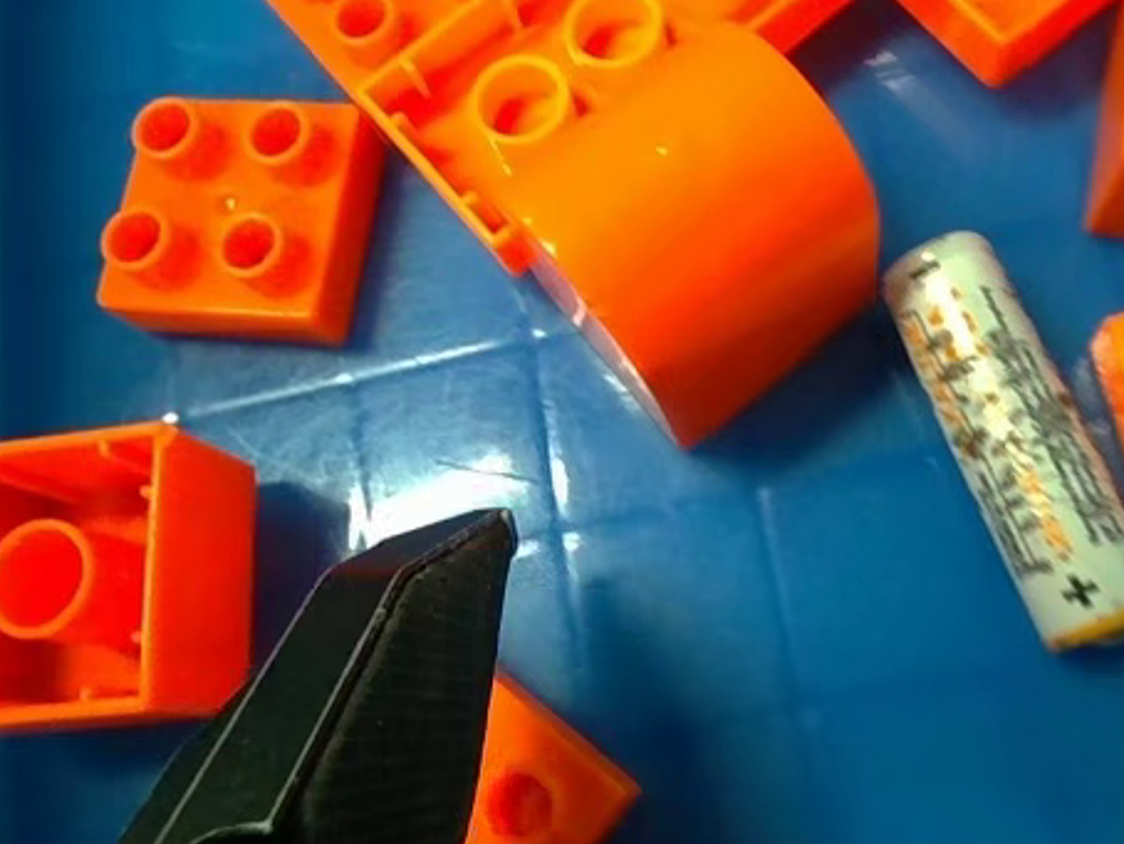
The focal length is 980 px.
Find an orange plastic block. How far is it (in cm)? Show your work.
Location: (85, 558)
Edges: (80, 434), (90, 723)
Size in pixels = √((90 − 80)² + (723 − 434)²) = 289 px
Physical size ≈ 3.1 cm
Depth = focal length × physical size ÷ size in pixels = 980 × 3.1 ÷ 289 = 10.5 cm
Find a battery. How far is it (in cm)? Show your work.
Location: (1070, 545)
Edges: (921, 246), (1116, 636)
Size in pixels = √((1116 − 921)² + (636 − 246)²) = 436 px
Physical size ≈ 5.0 cm
Depth = focal length × physical size ÷ size in pixels = 980 × 5.0 ÷ 436 = 11.2 cm
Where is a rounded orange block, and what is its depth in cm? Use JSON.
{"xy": [736, 258], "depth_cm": 10.2}
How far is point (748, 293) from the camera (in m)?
0.105
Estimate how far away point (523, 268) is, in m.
0.130
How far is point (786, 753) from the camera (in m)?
0.112
